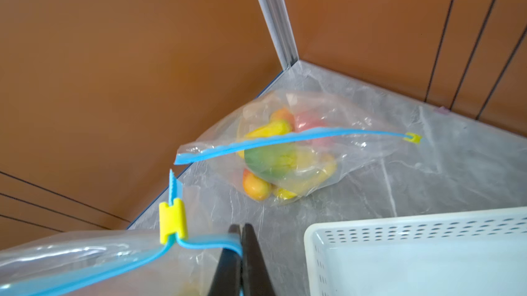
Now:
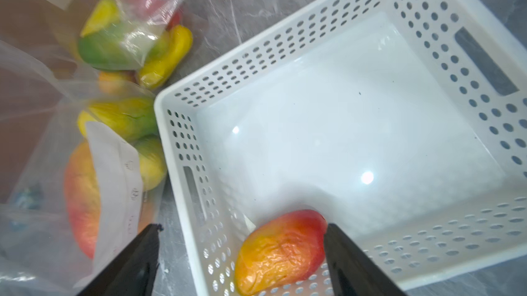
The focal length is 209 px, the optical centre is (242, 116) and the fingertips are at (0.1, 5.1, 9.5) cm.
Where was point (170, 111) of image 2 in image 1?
[314, 246]
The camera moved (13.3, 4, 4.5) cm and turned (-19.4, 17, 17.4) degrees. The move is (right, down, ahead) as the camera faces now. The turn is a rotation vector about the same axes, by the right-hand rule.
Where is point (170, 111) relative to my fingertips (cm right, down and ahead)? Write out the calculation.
Same point in image 1: (314, 246)
Lens distortion: small
Without the rotation = (314, 246) rotated by (19.4, -17, -17.4) degrees = (265, 144)
Shift in x = 265 − 170 = 95 px
Pixels from centre = 265 − 242 = 23 px
Depth = (focal length × move right − pixels from centre × move ahead) / shift = (209 × 13.3 − 23 × 4.5) / 95 = (2779.7 − 103.5) / 95 = 2676.2 / 95 = 28.2 cm
Right of the camera = (x − centre x) × depth / focal length = (170 − 242) × 28.2 / 209 = -9.7 cm
Down from the camera = (y − centre y) × depth / focal length = (111 − 116) × 28.2 / 209 = -0.7 cm
Offset = (right, down, depth) − fingertips = (-9.7, -0.7, 28.2) − (0.1, 5.1, 9.5) = (-9.8, -5.8, 18.7) cm
Between the fingers? no
